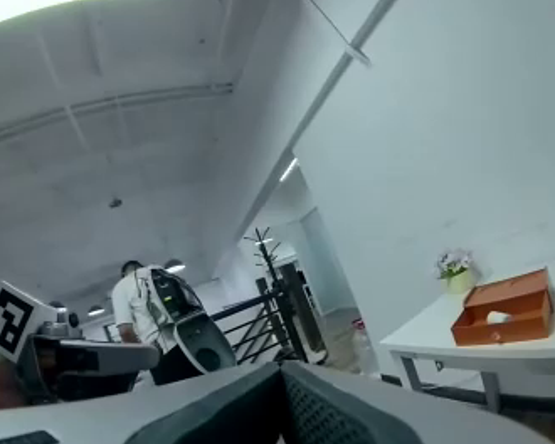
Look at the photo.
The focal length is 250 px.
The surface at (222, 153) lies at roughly 3.904 m from the camera.
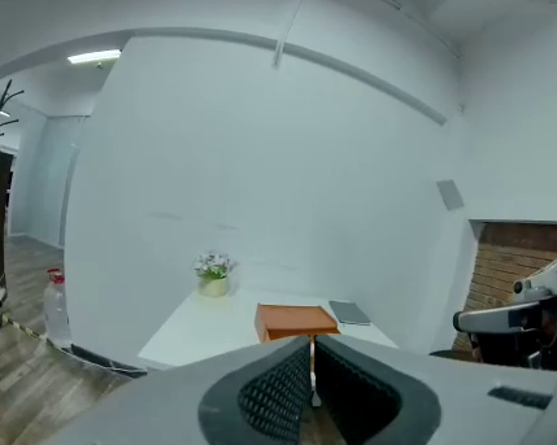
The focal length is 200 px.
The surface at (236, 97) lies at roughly 1.005 m from the camera.
